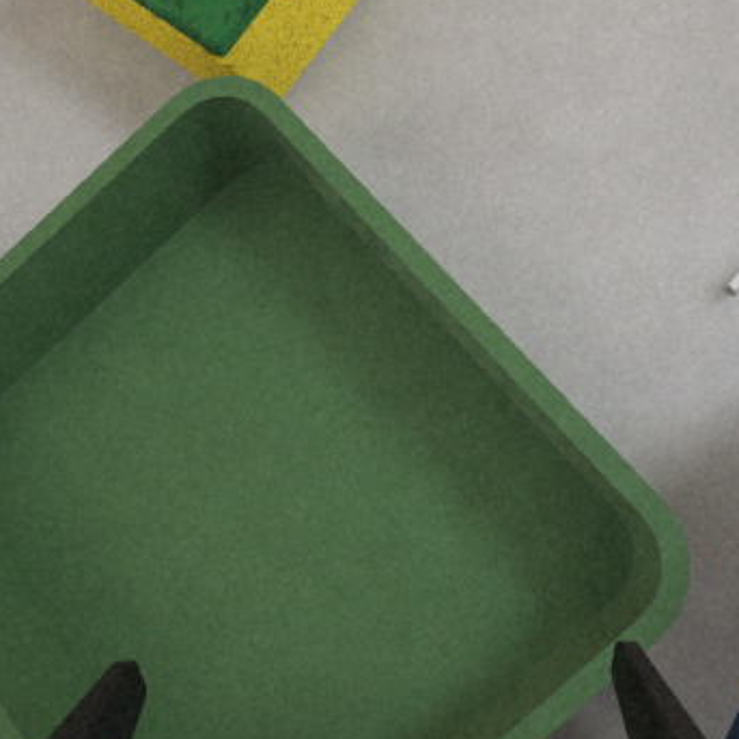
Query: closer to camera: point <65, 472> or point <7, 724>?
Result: point <7, 724>
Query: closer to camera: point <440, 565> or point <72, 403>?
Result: point <440, 565>
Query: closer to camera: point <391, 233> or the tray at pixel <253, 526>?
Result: point <391, 233>
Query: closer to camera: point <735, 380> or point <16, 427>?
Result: point <735, 380>
